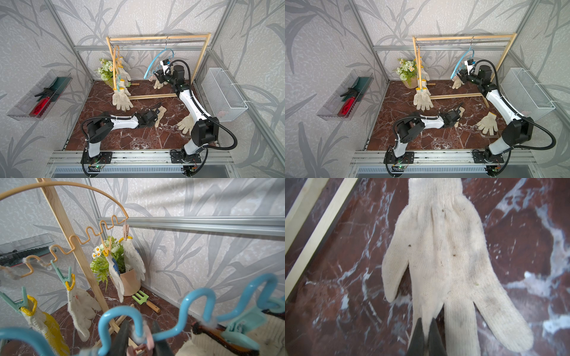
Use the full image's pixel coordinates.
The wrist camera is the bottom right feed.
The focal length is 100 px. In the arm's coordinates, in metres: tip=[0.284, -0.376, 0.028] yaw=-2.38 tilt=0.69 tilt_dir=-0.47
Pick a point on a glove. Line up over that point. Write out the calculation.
Glove: at (447, 255)
Where the gripper would land: (431, 317)
Error right in the picture ≈ 0.021 m
Error up in the picture ≈ 0.063 m
Picture right, in the arm's axes = (cos(yaw), sin(yaw)) = (cos(-2.38), sin(-2.38)) = (-0.724, -0.690)
Picture up, in the arm's axes = (-sin(yaw), cos(yaw)) = (0.690, -0.724)
Move = error right × picture right + error up × picture up = 0.021 × (-0.724, -0.690) + 0.063 × (0.690, -0.724) = (0.028, -0.060) m
Goal = tip + move = (0.284, -0.376) + (0.028, -0.060) = (0.312, -0.436) m
Distance to move = √(0.028² + (-0.060)²) = 0.066 m
Lined up before the move (within 0.02 m)? 0.066 ≥ 0.02, so no
